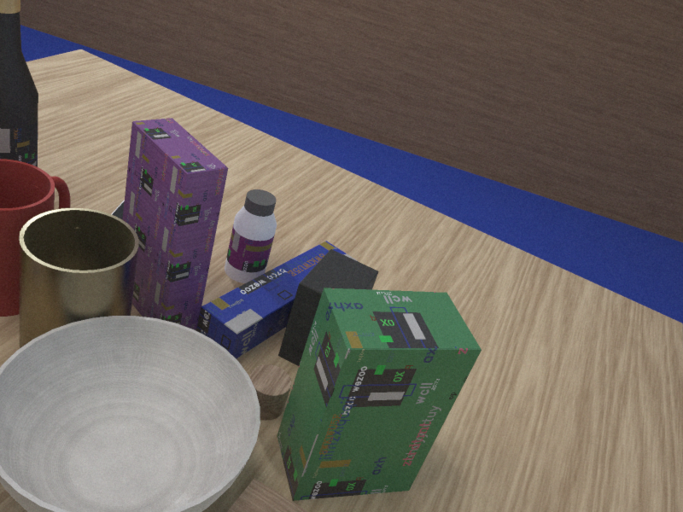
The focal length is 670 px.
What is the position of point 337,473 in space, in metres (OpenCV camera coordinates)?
(-0.003, 0.160, 0.492)

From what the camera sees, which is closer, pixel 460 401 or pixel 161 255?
pixel 161 255

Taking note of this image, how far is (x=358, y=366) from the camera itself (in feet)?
1.397

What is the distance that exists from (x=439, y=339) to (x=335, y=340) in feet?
0.230

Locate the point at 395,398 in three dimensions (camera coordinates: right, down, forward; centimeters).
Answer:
(3.7, 9.7, 45.6)

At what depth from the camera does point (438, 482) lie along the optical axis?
21.64 inches

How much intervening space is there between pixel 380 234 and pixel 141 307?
1.126ft

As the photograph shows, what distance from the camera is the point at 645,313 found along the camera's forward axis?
866 mm

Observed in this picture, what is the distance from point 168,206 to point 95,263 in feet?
0.303

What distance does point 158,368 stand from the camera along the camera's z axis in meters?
0.530

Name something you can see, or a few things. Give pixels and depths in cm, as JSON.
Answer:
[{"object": "mug", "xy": [77, 250], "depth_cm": 56.1}, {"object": "bowl", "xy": [124, 418], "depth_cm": 51.3}, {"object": "box", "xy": [372, 391], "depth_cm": 44.5}]

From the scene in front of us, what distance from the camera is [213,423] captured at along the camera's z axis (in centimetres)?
50.9

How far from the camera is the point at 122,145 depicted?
2.832 feet

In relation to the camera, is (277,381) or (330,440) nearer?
(330,440)

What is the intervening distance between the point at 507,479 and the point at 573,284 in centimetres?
37.9

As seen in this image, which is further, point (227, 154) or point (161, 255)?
point (227, 154)

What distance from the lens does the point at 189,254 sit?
1.824 feet

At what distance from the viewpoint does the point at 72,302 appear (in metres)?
0.491
